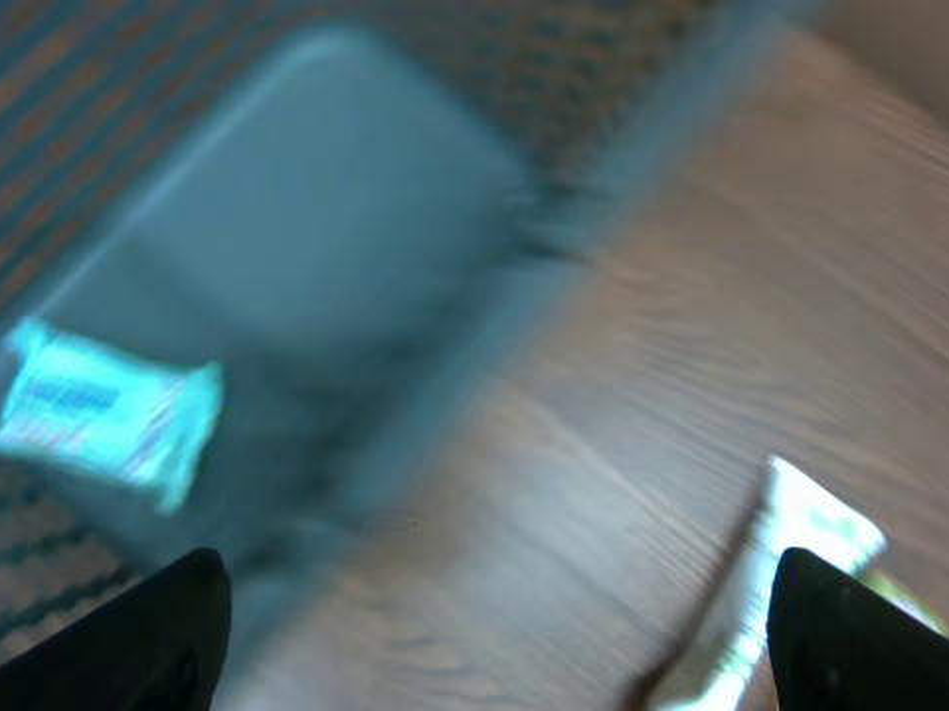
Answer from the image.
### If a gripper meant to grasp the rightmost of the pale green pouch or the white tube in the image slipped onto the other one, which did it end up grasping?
the pale green pouch

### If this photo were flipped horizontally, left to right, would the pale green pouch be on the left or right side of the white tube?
right

